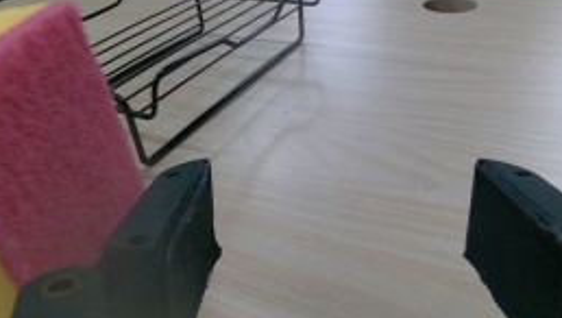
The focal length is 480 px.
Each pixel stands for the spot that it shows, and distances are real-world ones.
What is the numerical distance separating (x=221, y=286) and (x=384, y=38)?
27.1cm

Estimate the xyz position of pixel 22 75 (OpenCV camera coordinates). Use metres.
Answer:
(-0.064, -0.021, 0.120)

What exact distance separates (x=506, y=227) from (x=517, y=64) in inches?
11.07

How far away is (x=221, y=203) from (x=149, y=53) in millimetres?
224

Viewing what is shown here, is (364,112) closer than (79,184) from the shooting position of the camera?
No

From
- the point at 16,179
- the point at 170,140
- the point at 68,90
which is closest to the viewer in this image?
the point at 16,179

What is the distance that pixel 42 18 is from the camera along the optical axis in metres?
0.133

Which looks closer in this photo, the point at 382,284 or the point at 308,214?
the point at 382,284

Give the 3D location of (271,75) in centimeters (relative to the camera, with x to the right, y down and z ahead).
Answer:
(-0.7, -6.1, 34.8)

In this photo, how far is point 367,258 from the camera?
0.194 metres

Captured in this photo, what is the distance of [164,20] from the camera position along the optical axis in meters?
0.477

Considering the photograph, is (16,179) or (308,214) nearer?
(16,179)

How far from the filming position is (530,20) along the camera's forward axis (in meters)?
0.388

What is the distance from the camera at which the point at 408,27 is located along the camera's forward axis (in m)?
0.400

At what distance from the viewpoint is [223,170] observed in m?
0.254

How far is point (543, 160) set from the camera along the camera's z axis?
0.235m

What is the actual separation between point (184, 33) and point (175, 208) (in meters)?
0.384

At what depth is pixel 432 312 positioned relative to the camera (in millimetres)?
169

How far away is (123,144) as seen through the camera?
0.168m

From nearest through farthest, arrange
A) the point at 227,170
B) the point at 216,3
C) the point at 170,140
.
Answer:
the point at 227,170
the point at 170,140
the point at 216,3

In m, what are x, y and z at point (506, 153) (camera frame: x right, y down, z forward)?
(0.118, -0.003, 0.243)

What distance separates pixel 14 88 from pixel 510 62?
12.31 inches

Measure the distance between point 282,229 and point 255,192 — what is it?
31 millimetres
